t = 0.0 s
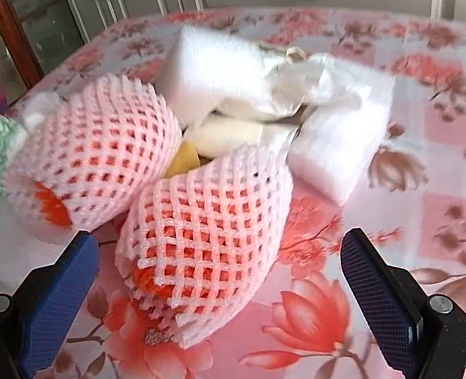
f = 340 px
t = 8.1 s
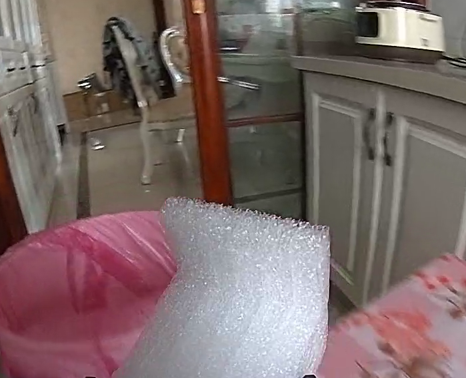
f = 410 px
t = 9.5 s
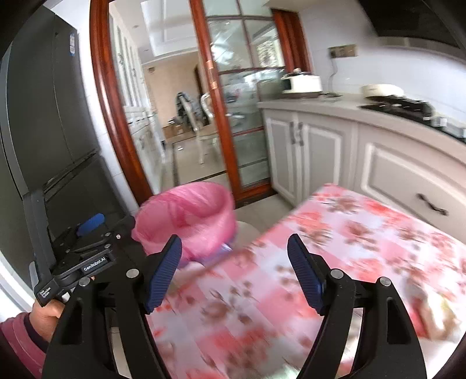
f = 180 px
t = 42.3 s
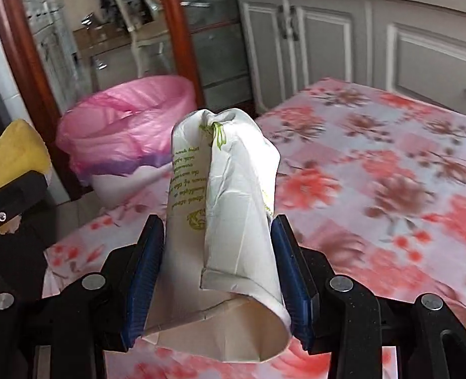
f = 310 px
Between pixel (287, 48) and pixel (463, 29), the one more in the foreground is pixel (463, 29).
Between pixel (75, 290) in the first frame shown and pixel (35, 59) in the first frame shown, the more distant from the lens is pixel (35, 59) in the first frame shown.
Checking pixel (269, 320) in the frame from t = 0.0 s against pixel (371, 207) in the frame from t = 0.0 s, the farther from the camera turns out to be pixel (371, 207) in the frame from t = 0.0 s.
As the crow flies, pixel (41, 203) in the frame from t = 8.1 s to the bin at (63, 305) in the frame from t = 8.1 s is 179.1 centimeters.
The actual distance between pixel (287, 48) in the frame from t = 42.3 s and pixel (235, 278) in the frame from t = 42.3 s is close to 112.0 centimeters.
